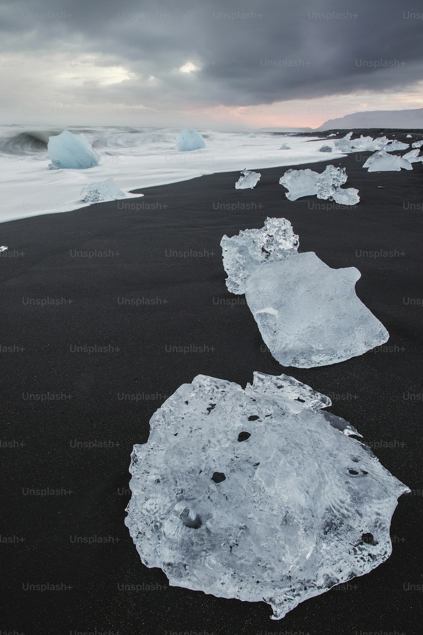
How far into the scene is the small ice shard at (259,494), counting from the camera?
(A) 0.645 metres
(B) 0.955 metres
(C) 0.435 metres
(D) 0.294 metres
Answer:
B
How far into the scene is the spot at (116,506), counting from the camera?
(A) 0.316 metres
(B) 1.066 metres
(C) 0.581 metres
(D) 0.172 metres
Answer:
B
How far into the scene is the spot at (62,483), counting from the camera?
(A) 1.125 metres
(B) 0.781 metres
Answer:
A
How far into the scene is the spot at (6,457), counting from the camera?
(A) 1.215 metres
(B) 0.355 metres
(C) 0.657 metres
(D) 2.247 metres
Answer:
A
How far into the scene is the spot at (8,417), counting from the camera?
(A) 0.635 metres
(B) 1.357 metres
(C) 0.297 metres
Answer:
B
